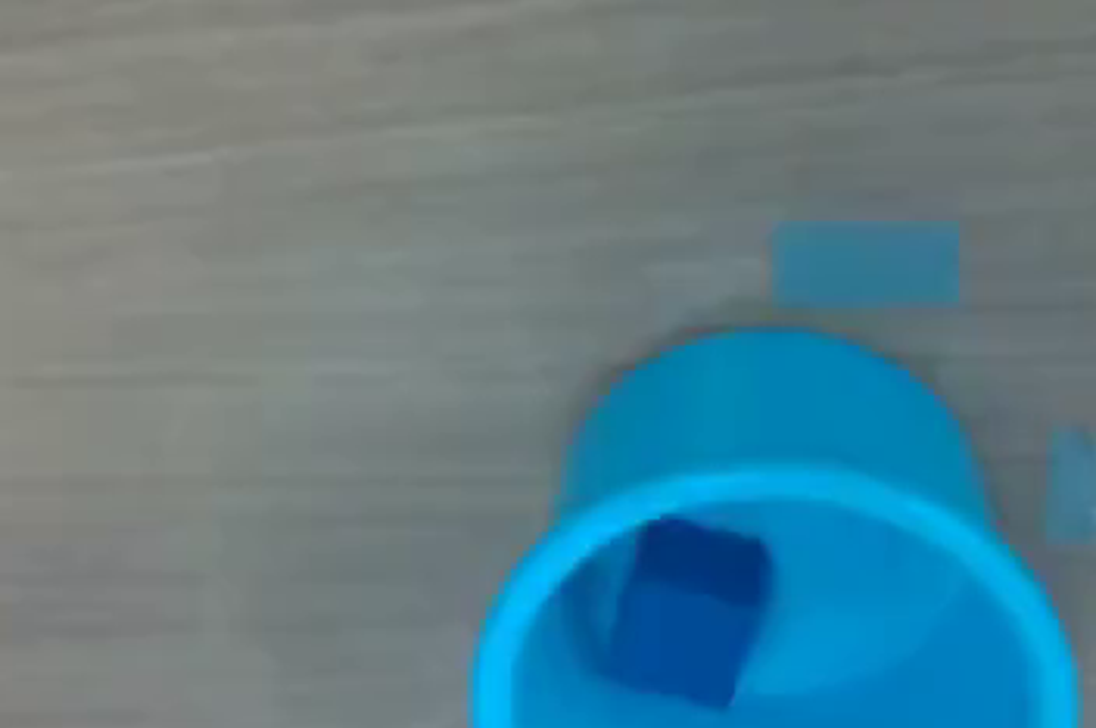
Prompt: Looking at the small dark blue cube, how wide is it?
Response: ~0.027 m.

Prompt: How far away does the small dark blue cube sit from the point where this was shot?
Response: ~0.353 m.

